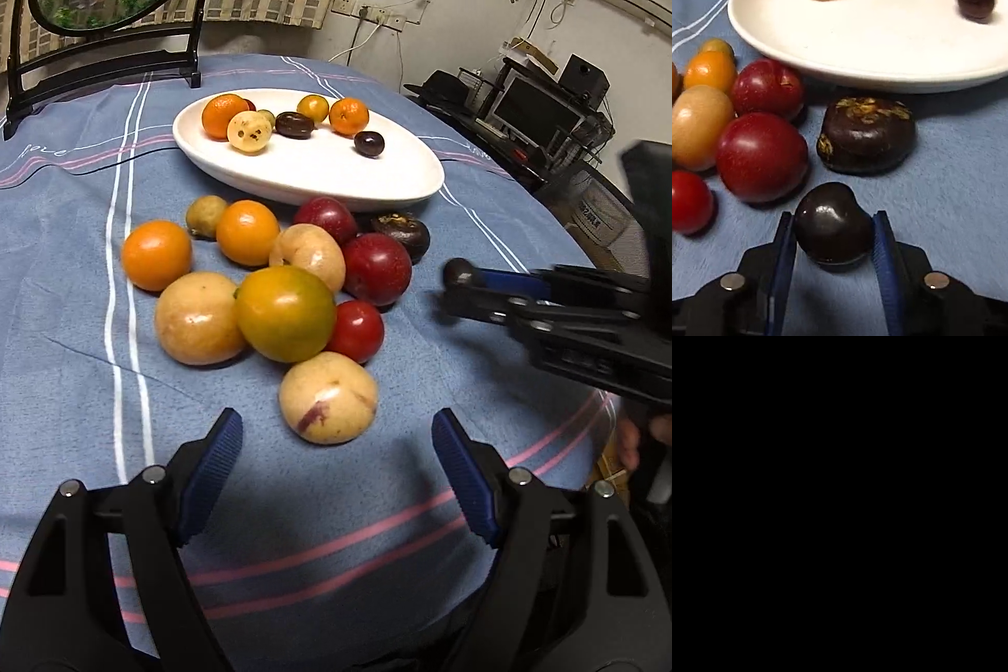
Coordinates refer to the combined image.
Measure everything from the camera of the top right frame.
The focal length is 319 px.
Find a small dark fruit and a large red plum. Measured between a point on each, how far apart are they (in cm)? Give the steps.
Small dark fruit: pixel (834, 225), depth: about 10.9 cm
Large red plum: pixel (761, 157), depth: about 12.7 cm
Difference across the image: about 3.7 cm
Depth difference = 12.7 - 10.9 = 1.8 cm
Distance = sqrt(difference across the image^2 + depth difference^2) = sqrt(3.7^2 + 1.8^2) = 4.1 cm
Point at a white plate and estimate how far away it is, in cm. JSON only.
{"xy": [892, 46], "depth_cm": 20.4}
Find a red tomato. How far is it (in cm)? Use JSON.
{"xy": [682, 201], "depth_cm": 13.0}
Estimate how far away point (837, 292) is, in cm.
12.1
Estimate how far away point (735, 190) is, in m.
0.131
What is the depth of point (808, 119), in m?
0.177
